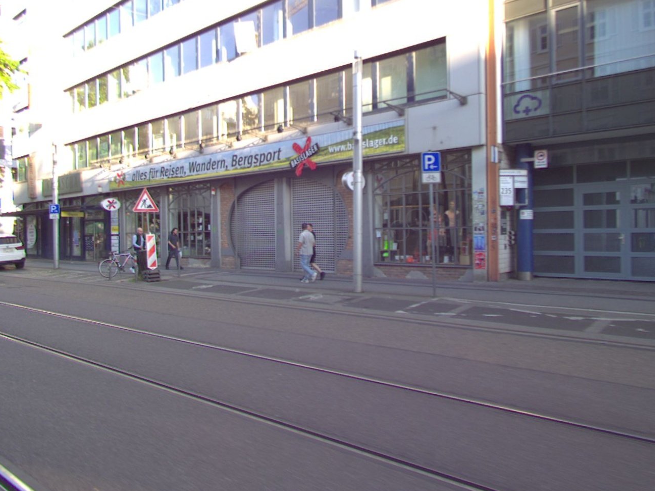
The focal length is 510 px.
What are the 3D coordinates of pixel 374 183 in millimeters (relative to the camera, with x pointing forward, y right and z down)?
(16140, 1482, -1925)

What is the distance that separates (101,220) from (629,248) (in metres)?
23.8

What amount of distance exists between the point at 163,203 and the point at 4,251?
26.7ft

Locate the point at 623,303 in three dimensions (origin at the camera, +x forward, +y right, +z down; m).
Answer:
(9.99, 5.58, 1.06)

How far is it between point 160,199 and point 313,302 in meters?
14.6

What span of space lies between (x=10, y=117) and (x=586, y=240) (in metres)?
46.8

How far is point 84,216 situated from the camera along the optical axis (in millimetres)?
27650

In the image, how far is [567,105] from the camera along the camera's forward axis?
1266 cm

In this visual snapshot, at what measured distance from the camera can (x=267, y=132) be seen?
60.4ft

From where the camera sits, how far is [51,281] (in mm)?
18292

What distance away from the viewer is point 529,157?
1366 cm

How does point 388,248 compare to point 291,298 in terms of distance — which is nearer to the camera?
point 291,298

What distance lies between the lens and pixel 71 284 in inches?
665

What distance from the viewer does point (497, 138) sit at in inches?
528

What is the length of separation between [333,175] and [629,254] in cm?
867

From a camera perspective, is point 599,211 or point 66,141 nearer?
point 599,211

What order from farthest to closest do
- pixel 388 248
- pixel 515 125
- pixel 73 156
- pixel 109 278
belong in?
pixel 73 156, pixel 109 278, pixel 388 248, pixel 515 125

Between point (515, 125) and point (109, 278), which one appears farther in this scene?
point (109, 278)

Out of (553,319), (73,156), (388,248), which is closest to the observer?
(553,319)

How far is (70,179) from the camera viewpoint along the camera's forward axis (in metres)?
27.7

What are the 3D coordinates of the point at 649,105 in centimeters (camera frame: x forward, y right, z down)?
(1165, 715, -303)

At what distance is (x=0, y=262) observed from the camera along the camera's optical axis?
2333 centimetres

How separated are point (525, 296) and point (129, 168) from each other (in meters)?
19.4
